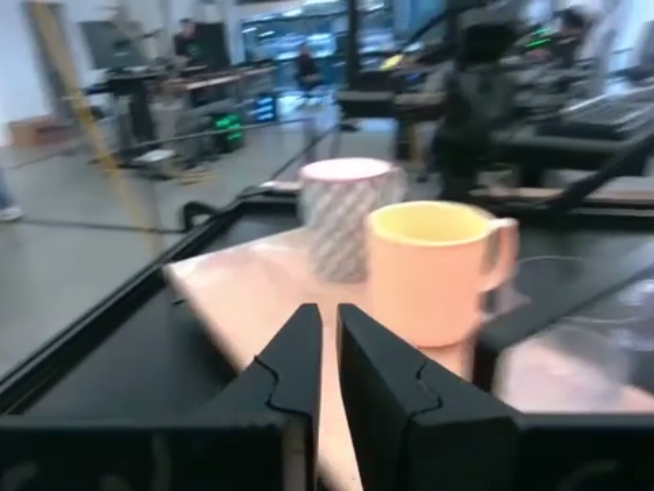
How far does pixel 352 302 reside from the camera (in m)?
0.405

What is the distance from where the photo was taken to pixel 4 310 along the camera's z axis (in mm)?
2232

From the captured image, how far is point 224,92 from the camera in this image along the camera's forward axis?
5.324 meters

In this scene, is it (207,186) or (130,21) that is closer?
(207,186)

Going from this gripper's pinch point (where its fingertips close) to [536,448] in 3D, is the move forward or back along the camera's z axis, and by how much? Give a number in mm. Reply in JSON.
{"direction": "back", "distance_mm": 73}

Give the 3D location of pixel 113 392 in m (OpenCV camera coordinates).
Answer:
(-0.191, 0.131, 0.376)

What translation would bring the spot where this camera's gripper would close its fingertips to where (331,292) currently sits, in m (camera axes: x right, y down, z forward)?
(0.003, 0.024, 0.311)

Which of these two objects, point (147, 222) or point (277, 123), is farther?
point (277, 123)

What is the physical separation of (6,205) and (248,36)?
10.652ft

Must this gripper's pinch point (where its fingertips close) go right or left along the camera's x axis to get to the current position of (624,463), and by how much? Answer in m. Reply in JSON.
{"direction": "right", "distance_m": 0.024}

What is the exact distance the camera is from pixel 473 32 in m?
0.477

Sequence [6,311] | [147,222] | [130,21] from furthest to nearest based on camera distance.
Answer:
[130,21] → [147,222] → [6,311]

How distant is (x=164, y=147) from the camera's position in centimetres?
514.2

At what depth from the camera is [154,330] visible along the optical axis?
46.5cm

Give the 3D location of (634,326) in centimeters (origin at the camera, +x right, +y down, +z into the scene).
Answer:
(16.0, 4.3, 24.3)

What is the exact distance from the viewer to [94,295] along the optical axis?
238.2 centimetres

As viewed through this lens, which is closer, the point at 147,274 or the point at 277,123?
the point at 147,274

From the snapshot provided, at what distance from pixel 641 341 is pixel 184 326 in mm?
393

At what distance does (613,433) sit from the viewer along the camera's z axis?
0.037 m

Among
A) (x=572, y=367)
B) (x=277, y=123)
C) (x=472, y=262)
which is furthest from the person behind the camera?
(x=277, y=123)

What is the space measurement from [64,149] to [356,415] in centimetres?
695.7

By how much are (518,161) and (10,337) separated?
2.295 m

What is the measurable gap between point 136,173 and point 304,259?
4.904m

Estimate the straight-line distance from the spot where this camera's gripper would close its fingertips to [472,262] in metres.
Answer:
0.219

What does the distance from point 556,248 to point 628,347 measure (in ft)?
1.251

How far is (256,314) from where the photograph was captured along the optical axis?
388mm

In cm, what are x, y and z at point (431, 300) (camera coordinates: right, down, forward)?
(7.1, 3.8, 31.2)
